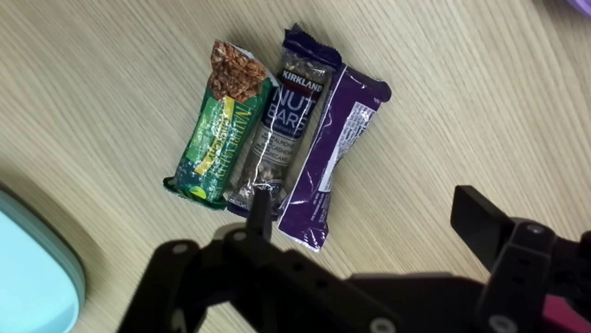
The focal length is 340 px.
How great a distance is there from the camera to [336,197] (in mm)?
289

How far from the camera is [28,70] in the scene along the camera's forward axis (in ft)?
0.87

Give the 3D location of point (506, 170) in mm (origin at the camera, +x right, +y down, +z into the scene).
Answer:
(168, 3, 272)

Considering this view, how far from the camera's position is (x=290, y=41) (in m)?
0.23

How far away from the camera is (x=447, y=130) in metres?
0.26

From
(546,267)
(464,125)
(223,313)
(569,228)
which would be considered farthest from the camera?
(223,313)

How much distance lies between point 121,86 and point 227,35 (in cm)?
9.4

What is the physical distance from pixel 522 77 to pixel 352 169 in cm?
14.0

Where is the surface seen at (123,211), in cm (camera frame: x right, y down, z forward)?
(-15.7, 4.0, 30.6)

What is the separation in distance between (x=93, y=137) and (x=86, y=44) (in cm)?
7.4

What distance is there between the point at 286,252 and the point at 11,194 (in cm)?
32.5

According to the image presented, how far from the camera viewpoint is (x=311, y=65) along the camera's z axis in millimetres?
239

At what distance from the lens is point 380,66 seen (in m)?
0.25

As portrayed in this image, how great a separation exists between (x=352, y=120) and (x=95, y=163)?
0.722ft

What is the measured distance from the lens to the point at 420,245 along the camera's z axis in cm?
30.0

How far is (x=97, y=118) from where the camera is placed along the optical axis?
0.904 ft

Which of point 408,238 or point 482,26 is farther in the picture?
point 408,238

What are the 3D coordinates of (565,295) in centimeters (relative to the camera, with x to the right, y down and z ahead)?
(9.1, 4.4, 11.6)

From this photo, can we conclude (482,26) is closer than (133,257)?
Yes

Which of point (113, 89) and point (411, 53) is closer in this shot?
point (411, 53)

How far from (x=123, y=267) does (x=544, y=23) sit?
40.2cm

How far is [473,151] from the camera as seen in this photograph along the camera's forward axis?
26.9cm

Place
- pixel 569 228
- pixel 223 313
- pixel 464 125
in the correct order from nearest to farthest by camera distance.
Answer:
pixel 464 125 < pixel 569 228 < pixel 223 313
